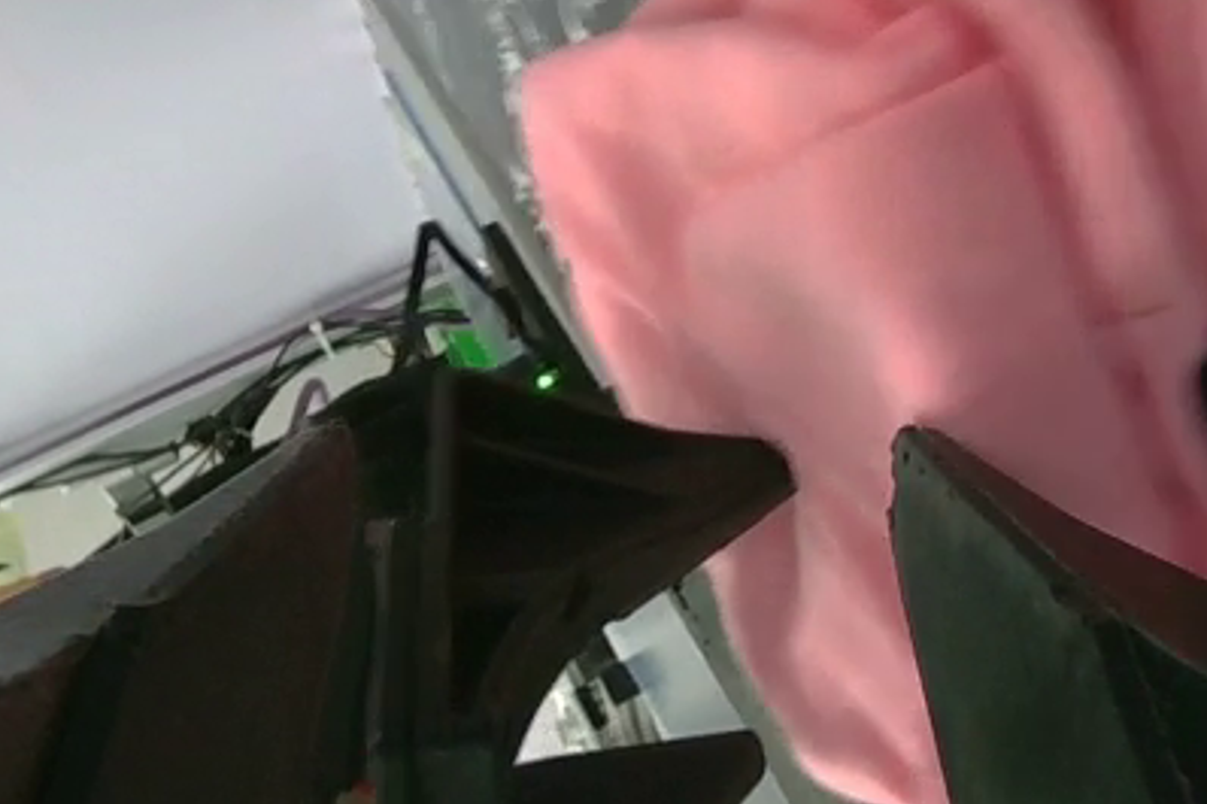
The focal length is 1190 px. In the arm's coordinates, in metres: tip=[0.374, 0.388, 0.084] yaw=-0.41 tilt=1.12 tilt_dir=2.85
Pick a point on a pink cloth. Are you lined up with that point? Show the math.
Pink cloth: at (944, 147)
Where the gripper would land if it went straight down: (877, 319)
Gap right in the picture: about -0.004 m
Gap up in the picture: about 0.029 m
Picture right, in the arm's axes = (cos(yaw), sin(yaw)) = (cos(-0.41), sin(-0.41)) = (0.917, -0.399)
Picture up, in the arm's axes = (-sin(yaw), cos(yaw)) = (0.399, 0.917)
Move = gap right * picture right + gap up * picture up = -0.004 * (0.917, -0.399) + 0.029 * (0.399, 0.917) = (0.008, 0.028) m
Target = tip + move = (0.374, 0.388) + (0.008, 0.028) = (0.382, 0.416) m
Length of the move = sqrt(0.008^2 + 0.028^2) = 0.029 m
Lined up (within 0.02 m)? 0.029 >= 0.02, so no
